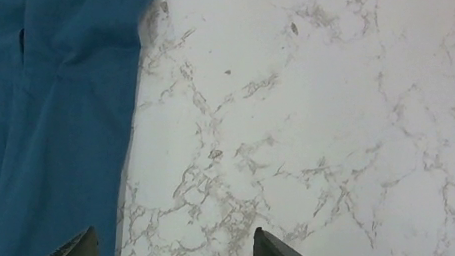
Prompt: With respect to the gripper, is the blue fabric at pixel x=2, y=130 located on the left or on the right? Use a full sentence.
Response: Relative to the gripper, the blue fabric at pixel x=2, y=130 is on the left.

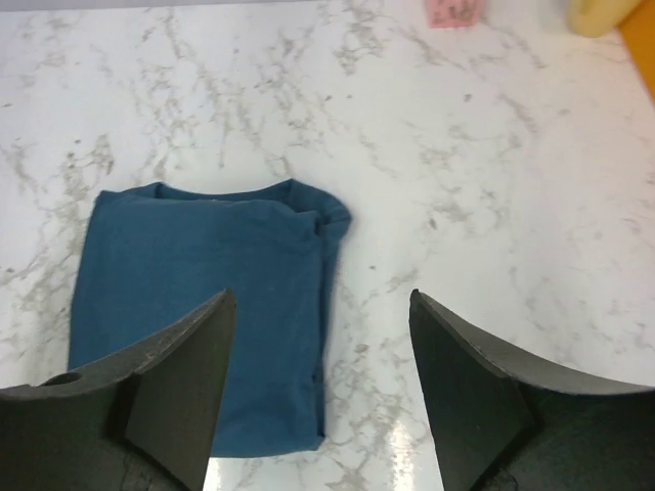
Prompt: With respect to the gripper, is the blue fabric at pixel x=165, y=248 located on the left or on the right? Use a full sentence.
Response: Relative to the gripper, the blue fabric at pixel x=165, y=248 is on the left.

